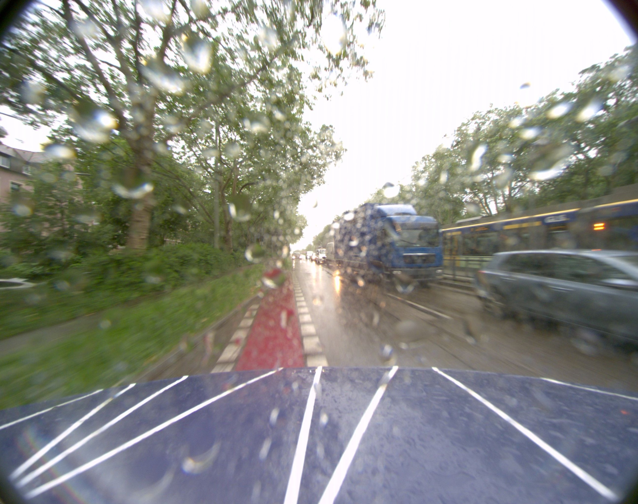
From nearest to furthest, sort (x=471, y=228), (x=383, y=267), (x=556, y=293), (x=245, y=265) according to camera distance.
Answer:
(x=556, y=293) → (x=383, y=267) → (x=471, y=228) → (x=245, y=265)

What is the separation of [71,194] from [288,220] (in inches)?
1091

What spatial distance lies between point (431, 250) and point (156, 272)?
34.3ft

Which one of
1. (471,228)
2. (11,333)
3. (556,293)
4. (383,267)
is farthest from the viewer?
(471,228)

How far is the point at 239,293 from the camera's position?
25.5 ft

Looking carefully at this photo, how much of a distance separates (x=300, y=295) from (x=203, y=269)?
749 cm

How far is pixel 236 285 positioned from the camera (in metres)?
8.86

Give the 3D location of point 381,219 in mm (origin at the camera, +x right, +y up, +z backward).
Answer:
(2762, 1559, -10027)

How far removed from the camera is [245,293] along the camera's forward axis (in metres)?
8.13

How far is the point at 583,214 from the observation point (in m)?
7.80

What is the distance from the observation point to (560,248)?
874 centimetres

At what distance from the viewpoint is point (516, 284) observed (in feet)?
14.6

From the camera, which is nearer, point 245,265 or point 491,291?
point 491,291

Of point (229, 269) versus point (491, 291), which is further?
point (229, 269)

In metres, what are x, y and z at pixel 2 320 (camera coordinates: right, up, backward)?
(-6.17, -1.28, -4.35)

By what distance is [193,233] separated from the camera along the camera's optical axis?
4871 cm

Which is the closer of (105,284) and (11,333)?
(11,333)

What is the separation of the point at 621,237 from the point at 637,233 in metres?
0.28

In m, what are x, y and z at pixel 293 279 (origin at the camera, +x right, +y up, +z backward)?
(-1.66, -1.53, -13.72)

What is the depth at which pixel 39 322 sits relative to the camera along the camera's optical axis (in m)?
4.76

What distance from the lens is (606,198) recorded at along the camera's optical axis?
7894 millimetres

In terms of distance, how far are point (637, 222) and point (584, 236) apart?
3.95 ft

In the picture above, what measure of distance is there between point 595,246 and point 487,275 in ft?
18.9
